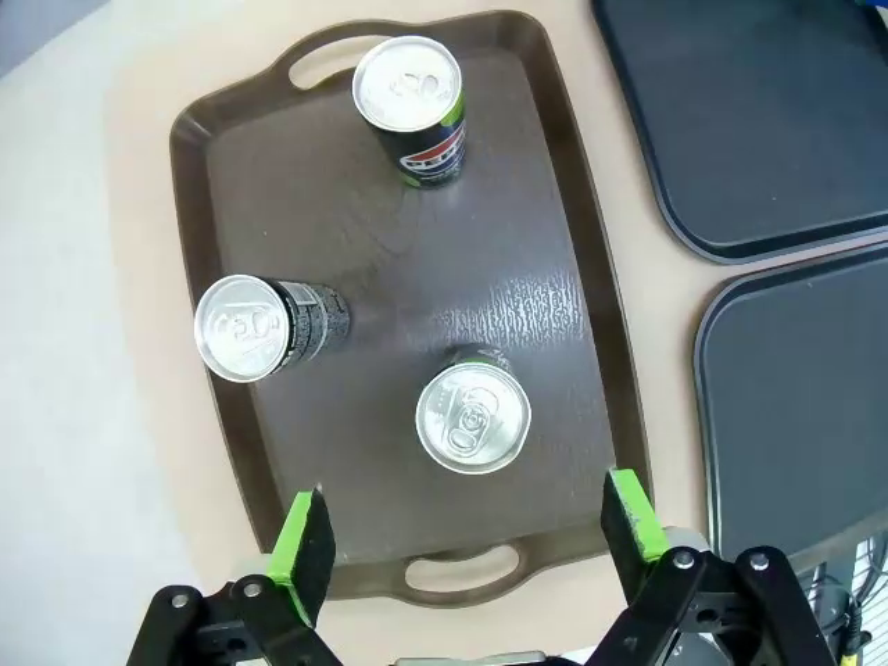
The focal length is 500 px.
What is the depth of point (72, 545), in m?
0.399
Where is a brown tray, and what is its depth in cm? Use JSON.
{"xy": [494, 257], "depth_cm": 33.5}
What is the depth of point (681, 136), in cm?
32.1
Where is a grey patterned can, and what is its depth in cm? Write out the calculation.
Location: (473, 410)
Opposite edges: (433, 458), (514, 376)
Size in pixels = √((514 − 433)² + (458 − 376)²) = 115 px
True size ≈ 5.2 cm
Distance = focal length × true size / size in pixels = 500 × 5.2 / 115 = 22.6 cm
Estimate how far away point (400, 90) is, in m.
0.215
